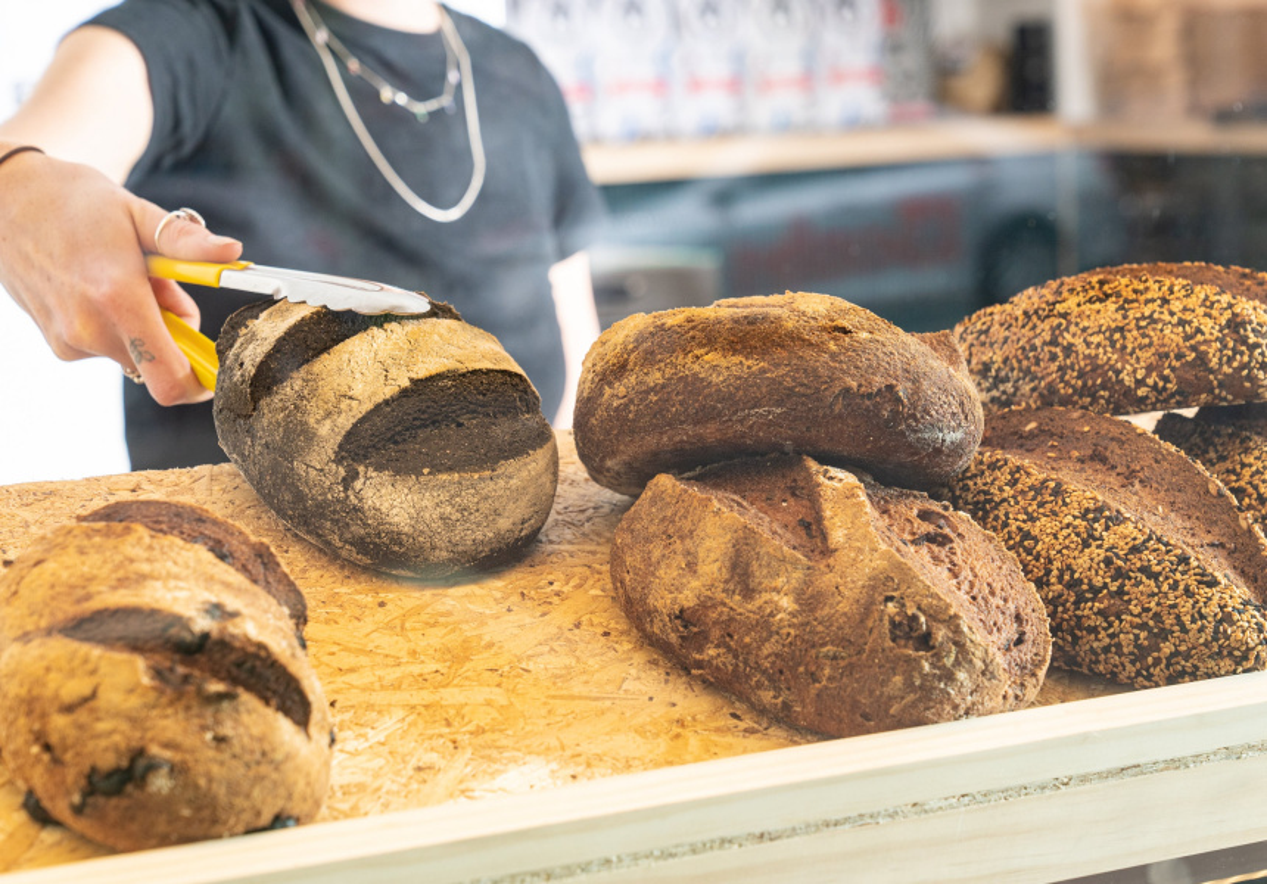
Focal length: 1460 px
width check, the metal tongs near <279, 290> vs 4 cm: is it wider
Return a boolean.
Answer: True
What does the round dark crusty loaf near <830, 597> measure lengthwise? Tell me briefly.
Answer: About 23.5 cm, I think.
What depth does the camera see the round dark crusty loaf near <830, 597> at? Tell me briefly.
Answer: 74.1 cm, roughly.
